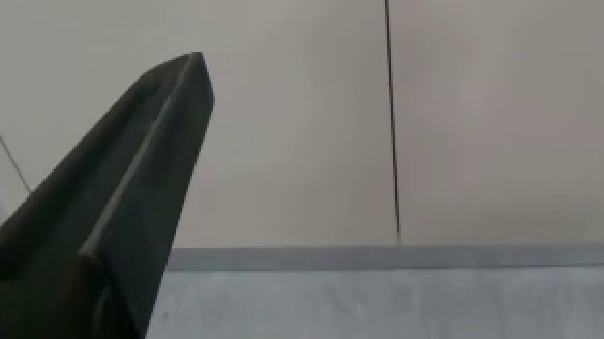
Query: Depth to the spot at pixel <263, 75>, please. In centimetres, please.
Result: 64.4 cm
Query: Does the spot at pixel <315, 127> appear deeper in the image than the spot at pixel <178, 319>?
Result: nope
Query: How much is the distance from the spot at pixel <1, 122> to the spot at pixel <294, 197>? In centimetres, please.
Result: 30.3 cm
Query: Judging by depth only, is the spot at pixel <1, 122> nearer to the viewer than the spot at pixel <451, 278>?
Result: yep
